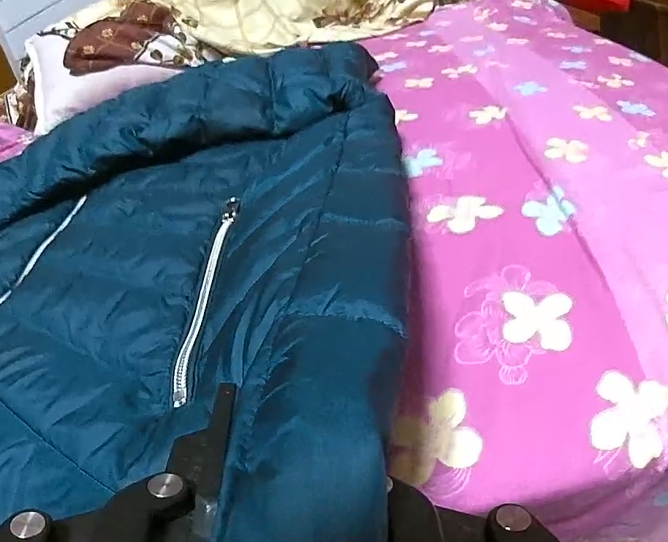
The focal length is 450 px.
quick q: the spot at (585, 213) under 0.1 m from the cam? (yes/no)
no
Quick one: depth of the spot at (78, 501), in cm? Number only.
12.1
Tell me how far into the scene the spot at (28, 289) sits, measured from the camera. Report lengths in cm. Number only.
24.0
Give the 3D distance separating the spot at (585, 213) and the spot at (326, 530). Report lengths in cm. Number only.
24.5
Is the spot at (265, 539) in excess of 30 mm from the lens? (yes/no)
yes
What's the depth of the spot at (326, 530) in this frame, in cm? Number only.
6.6
